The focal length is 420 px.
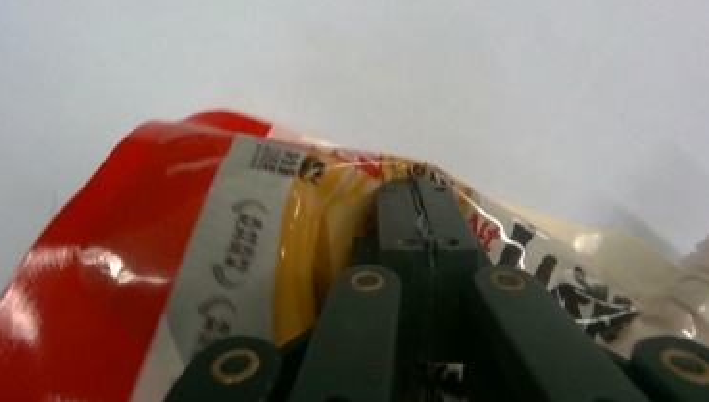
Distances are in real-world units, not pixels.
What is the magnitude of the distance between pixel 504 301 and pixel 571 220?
2.38 inches

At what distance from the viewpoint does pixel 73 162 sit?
119 millimetres

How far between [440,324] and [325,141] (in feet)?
0.21

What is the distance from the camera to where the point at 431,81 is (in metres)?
0.13

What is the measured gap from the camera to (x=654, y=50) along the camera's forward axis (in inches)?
5.21

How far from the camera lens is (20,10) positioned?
0.439 ft

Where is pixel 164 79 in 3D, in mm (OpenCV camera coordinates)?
(-57, -37, 127)

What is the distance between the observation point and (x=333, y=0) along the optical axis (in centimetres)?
13.6

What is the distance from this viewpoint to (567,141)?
0.12m

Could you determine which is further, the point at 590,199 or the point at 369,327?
the point at 590,199

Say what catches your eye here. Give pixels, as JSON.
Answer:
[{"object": "packet", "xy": [258, 249]}]

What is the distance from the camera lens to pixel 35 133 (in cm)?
12.2

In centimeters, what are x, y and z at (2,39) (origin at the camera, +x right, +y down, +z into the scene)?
(-10.7, -4.9, 13.1)

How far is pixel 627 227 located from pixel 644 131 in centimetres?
3.3

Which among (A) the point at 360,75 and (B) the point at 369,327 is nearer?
(B) the point at 369,327

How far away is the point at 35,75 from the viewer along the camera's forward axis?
0.13 metres

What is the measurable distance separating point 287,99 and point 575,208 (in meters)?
0.09
